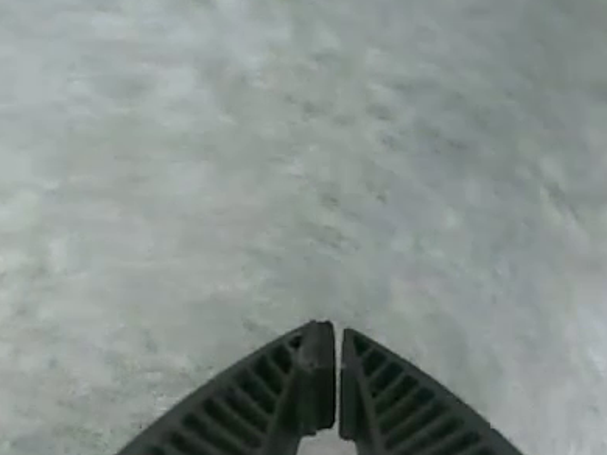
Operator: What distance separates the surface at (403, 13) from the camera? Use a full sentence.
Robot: The surface at (403, 13) appears at a camera distance of 24.4cm.
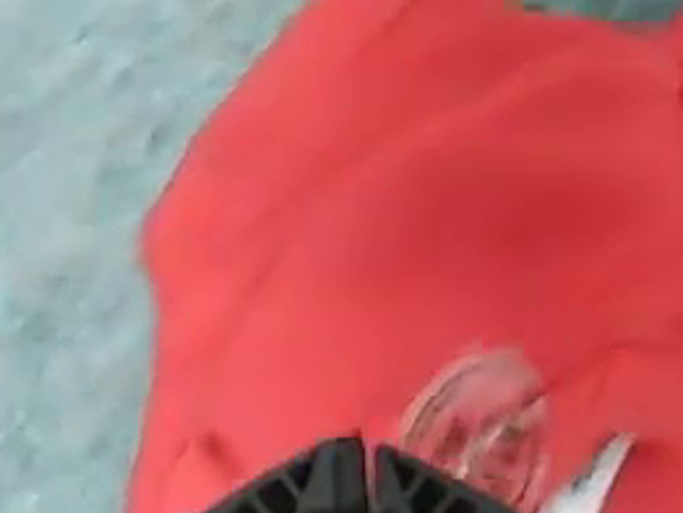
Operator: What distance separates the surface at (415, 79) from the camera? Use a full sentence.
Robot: The surface at (415, 79) appears at a camera distance of 24.7cm.
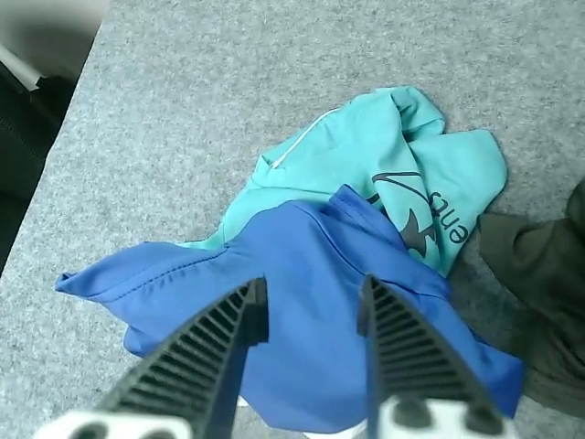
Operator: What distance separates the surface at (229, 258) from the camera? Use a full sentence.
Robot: The surface at (229, 258) appears at a camera distance of 25.6cm.
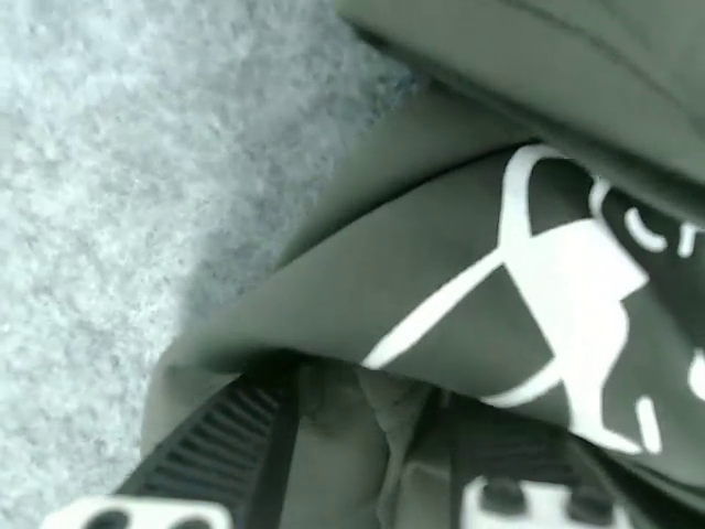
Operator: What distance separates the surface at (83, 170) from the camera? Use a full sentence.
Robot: The surface at (83, 170) appears at a camera distance of 11.4cm.
